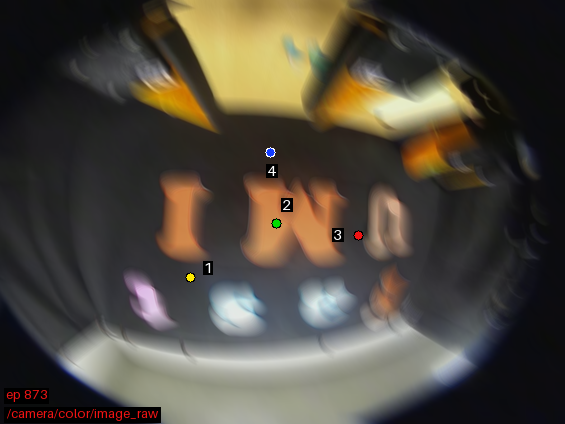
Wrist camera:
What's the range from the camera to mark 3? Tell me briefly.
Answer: Close to 0.741 m.
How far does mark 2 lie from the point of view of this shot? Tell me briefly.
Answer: Somewhere near 0.658 m.
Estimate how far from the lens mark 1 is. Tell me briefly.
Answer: Depth: 0.610 m.
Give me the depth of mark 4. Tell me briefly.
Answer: Estimated at 0.660 m.
